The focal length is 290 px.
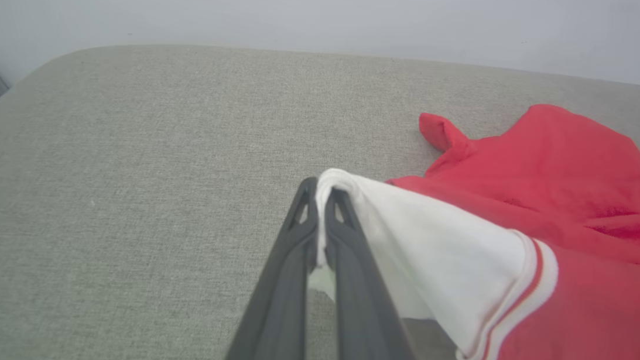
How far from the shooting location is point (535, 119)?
0.817ft

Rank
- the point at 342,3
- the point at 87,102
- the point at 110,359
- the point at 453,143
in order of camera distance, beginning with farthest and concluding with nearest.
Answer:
the point at 342,3, the point at 87,102, the point at 453,143, the point at 110,359

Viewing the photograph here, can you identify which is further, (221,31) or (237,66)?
(221,31)

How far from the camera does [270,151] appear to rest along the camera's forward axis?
248 mm

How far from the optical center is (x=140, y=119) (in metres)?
0.270

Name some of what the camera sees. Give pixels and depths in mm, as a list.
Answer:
- jersey (574, 227): 179 mm

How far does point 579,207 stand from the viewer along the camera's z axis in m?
0.199

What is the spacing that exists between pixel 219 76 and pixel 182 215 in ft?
0.617

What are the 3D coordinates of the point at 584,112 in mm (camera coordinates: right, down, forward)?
(318, -81, 316)

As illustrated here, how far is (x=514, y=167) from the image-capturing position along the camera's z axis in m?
0.221

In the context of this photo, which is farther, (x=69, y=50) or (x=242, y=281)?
(x=69, y=50)

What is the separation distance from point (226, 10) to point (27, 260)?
1.524ft

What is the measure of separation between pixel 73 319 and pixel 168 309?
2.17 inches

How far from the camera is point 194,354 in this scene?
161mm

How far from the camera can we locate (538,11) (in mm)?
466

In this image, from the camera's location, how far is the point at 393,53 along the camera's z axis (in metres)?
0.537

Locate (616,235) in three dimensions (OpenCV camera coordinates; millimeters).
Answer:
(208, 39, 185)

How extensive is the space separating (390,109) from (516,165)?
0.129 metres
